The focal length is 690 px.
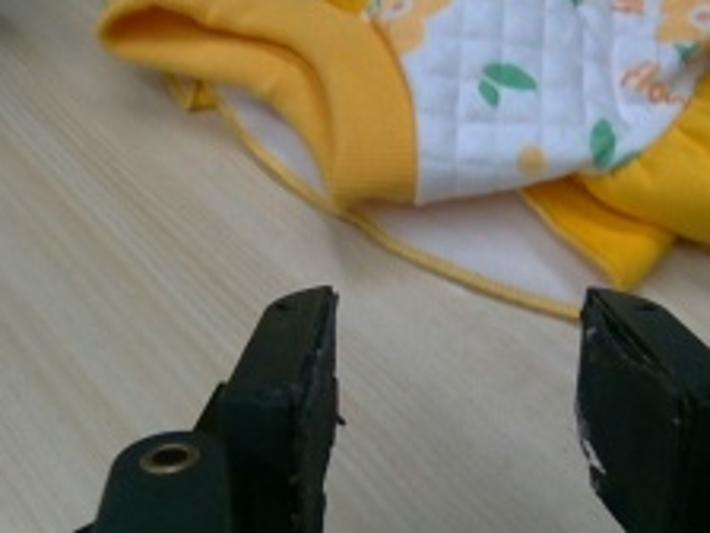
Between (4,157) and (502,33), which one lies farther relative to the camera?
(4,157)

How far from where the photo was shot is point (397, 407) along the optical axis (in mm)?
165

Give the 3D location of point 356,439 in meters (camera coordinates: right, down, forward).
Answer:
(0.001, 0.041, 0.162)

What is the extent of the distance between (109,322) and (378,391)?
77 millimetres

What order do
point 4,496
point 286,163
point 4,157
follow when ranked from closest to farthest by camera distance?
1. point 4,496
2. point 286,163
3. point 4,157

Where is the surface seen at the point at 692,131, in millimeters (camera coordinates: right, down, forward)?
(86, -34, 172)

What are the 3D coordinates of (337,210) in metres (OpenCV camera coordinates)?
(-0.005, -0.016, 0.200)

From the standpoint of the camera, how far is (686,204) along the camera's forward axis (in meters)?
0.166

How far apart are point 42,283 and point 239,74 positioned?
0.083 meters

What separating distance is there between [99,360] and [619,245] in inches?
5.43

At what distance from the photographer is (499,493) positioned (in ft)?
0.493

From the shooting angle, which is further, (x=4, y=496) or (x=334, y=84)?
(x=334, y=84)

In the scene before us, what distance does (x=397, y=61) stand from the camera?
186mm

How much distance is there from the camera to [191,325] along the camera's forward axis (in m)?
0.186

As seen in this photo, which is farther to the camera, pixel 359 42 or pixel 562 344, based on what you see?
pixel 359 42

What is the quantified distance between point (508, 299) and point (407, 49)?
2.85 inches

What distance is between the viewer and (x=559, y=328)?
0.171 m

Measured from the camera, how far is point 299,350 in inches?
3.07

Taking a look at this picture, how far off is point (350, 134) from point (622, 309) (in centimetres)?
10.8

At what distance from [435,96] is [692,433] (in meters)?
0.132

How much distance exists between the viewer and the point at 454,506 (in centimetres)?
15.0

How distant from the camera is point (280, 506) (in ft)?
0.230

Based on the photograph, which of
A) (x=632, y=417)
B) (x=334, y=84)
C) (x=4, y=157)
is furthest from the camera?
(x=4, y=157)
